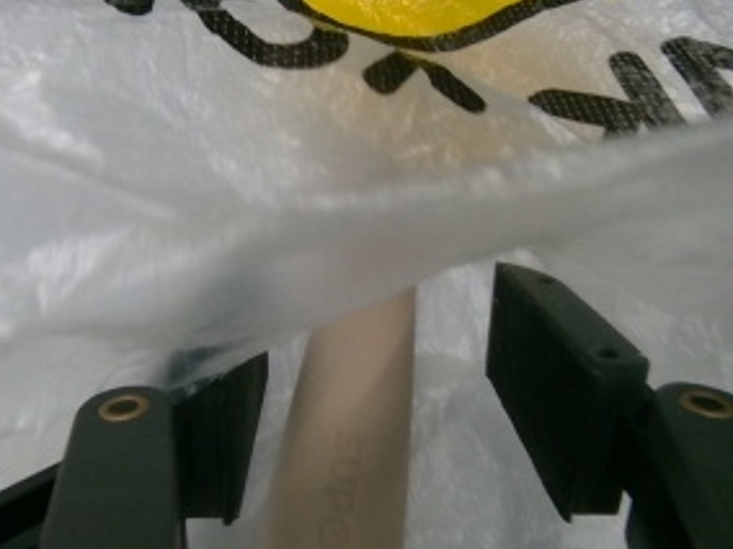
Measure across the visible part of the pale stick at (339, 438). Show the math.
True size ~ 1.8 cm
Endpoints: (286, 434), (409, 444)
Apparent size = sqrt((409 - 286)**2 + (444 - 434)**2) = 123 px
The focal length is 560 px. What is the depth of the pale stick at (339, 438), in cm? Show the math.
Distance = focal length * true size / apparent size = 560 * 1.8 / 123 = 8.2 cm
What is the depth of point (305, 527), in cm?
7.2
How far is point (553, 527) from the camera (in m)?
0.094
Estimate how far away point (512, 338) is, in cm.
8.7
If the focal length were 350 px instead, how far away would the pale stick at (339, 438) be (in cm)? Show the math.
Distance = focal length * true size / apparent size = 350 * 1.8 / 123 = 5.1 cm
